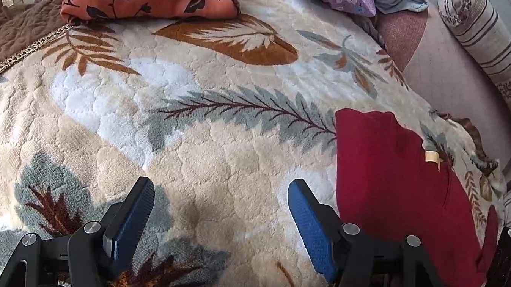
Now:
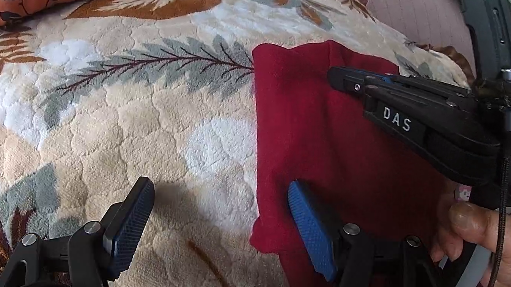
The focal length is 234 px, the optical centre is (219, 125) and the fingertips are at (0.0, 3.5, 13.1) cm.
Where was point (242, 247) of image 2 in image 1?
[310, 268]
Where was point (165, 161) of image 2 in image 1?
[263, 198]
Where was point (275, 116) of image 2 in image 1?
[354, 175]
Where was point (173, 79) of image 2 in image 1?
[267, 128]
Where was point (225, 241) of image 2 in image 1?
[300, 263]
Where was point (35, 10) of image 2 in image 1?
[124, 16]
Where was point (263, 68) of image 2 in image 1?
[346, 132]
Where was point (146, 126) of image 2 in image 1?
[249, 167]
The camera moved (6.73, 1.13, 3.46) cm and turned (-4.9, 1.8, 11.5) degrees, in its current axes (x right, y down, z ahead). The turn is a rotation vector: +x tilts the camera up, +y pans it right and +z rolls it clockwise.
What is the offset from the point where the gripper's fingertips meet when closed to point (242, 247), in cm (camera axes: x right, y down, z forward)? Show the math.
Same point in image 1: (310, 268)
Lens distortion: too large to triangulate
Depth by eye ≈ 11.3 cm
Right of the camera ≈ 1.2 cm
Down from the camera ≈ 6.5 cm
From the fingertips = (right, down, depth) - fingertips = (1.2, 6.5, 11.3) - (0.0, 3.5, 13.1) = (1.2, 3.0, -1.8) cm
Between the fingers? no
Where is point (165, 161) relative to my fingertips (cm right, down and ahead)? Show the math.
Same point in image 1: (263, 198)
Lens distortion: small
With the camera's turn undone = (263, 198) rotated by (4.9, -1.8, -11.5) degrees = (266, 167)
Disparity in x = 266 - 165 = 101 px
Pixels from centre = 266 - 219 = 47 px
Depth = (focal length × move right - pixels from centre × move ahead) / disparity = (234 × 6.73 - 47 × 3.46) / 101 = (1574.82 - 162.62) / 101 = 1412.2 / 101 = 14.0 cm
Right of the camera = (x - centre x) × depth / focal length = (165 - 219) × 14.0 / 234 = -3.2 cm
Down from the camera = (y - centre y) × depth / focal length = (161 - 125) × 14.0 / 234 = 2.2 cm
From the fingertips = (right, down, depth) - fingertips = (-3.2, 2.2, 14.0) - (0.0, 3.5, 13.1) = (-3.2, -1.3, 0.9) cm
Between the fingers? maybe
